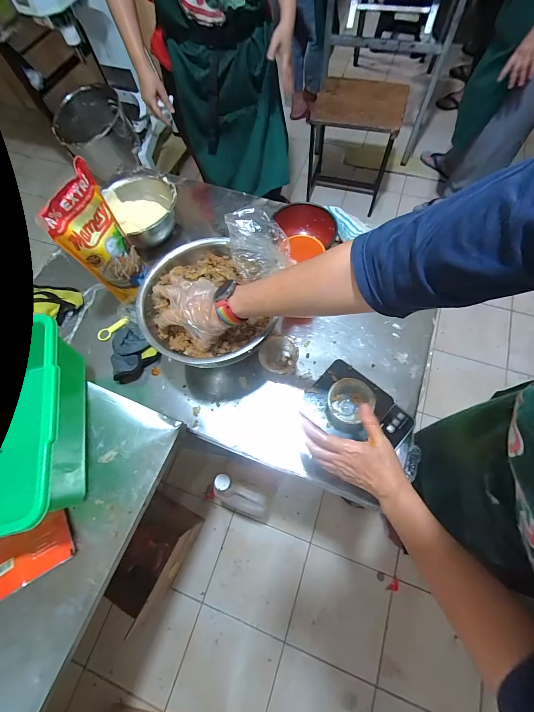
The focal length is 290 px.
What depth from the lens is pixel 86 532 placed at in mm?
460

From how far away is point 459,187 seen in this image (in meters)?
1.435

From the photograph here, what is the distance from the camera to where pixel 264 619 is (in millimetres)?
1024

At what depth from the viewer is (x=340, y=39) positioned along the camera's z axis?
4.317 ft

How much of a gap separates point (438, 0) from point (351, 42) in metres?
0.358

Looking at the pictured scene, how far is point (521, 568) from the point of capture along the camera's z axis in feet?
1.006

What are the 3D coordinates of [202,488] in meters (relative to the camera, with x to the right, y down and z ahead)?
(-0.260, 0.534, 1.187)

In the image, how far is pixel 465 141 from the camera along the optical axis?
1.241 m

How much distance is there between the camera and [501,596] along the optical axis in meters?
0.276

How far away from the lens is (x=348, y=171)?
1811 mm

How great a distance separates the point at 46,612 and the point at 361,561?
984 millimetres

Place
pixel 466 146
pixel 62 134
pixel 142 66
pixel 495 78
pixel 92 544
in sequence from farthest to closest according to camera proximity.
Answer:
pixel 62 134, pixel 466 146, pixel 495 78, pixel 142 66, pixel 92 544

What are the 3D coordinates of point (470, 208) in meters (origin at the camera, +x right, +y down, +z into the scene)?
(0.151, -0.109, 0.218)

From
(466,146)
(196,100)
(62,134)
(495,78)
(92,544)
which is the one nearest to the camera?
(92,544)

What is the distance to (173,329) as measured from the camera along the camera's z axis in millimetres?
497

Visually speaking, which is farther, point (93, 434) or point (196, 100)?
point (196, 100)

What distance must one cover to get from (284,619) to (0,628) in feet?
2.996

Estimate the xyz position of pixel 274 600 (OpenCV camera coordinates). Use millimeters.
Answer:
(28, 866, 1041)

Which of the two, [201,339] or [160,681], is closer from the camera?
[201,339]

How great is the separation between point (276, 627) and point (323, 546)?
0.997 feet

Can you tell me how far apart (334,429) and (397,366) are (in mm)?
185

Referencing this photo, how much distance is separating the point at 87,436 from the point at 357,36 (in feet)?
6.329

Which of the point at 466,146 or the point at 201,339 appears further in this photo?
the point at 466,146
